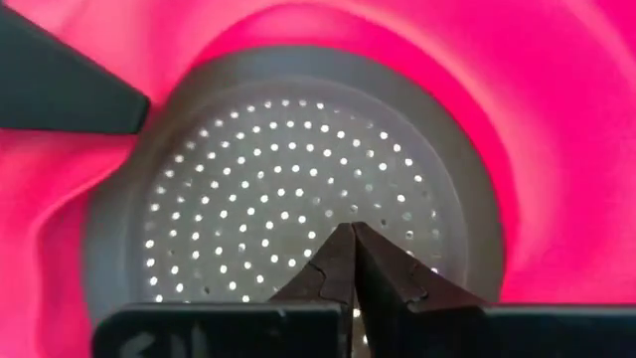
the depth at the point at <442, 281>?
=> 6.4 cm.
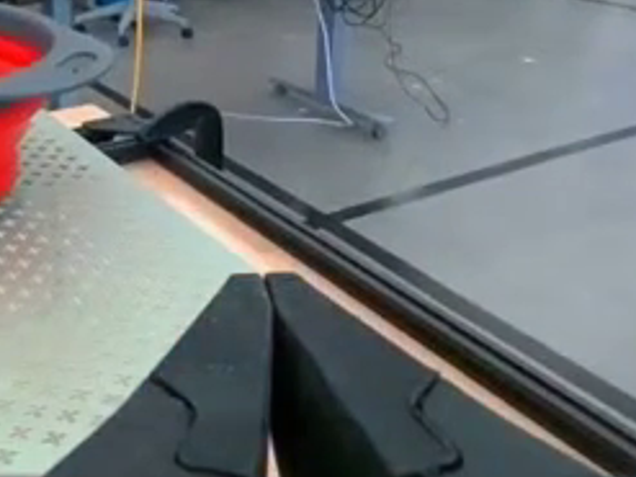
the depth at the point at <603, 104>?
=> 372.5 cm.
